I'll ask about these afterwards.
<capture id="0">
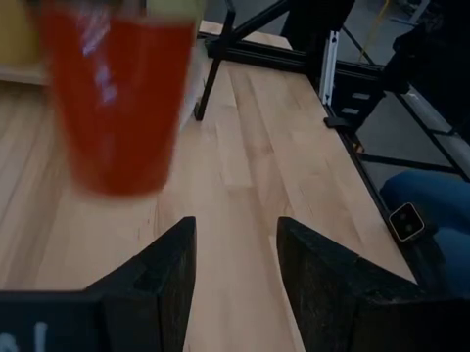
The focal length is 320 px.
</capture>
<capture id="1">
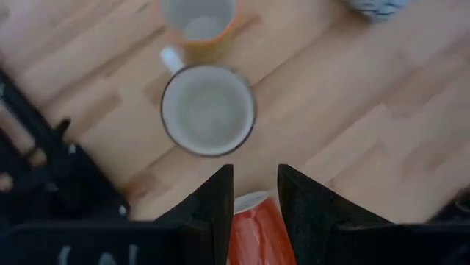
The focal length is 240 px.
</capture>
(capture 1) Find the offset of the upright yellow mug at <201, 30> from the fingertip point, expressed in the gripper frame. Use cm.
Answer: Travel 6.3 cm to the left, 8.1 cm up and 27.5 cm forward.
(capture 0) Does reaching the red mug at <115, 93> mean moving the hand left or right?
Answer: I'm going with left.
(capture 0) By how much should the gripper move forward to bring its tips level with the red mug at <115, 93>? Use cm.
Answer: Approximately 7.6 cm.
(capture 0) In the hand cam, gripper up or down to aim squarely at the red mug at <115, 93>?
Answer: Needs to go up.
